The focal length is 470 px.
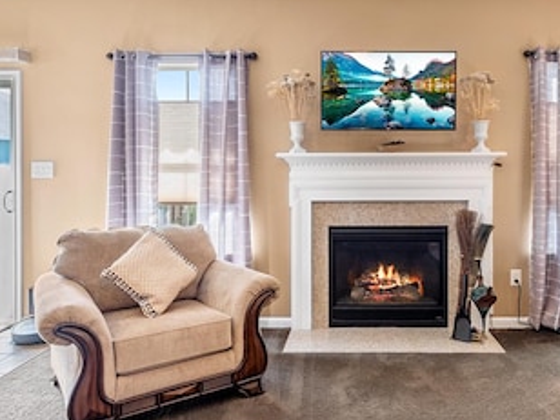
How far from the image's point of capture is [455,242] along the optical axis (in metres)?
3.60

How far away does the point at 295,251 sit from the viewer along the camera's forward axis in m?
3.78

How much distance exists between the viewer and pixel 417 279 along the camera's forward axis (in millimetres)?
3741

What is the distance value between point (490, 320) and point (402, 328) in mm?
716

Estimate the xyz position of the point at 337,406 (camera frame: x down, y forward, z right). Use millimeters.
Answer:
(1037, 2614, 329)

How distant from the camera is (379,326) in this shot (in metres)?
3.72

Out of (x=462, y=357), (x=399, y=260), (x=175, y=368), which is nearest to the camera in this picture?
(x=175, y=368)

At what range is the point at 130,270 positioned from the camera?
2835 mm

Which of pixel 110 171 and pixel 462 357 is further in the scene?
pixel 110 171

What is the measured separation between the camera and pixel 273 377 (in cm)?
303

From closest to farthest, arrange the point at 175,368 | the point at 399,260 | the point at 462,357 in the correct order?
1. the point at 175,368
2. the point at 462,357
3. the point at 399,260

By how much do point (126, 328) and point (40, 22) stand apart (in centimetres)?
282

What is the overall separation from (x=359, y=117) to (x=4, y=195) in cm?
293

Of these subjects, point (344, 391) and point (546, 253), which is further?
point (546, 253)

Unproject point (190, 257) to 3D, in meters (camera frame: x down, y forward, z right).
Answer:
(0.28, 3.10, -0.53)

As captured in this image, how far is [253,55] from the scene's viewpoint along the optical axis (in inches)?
147

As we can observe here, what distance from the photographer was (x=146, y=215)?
12.9ft

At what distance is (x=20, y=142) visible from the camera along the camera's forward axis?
416 centimetres

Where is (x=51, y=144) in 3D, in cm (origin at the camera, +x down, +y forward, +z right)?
(-56, 416, -182)

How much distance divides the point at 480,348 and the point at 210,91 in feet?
9.15

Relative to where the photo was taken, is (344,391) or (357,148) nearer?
(344,391)

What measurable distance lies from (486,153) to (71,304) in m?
2.82

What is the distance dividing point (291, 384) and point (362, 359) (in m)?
0.57
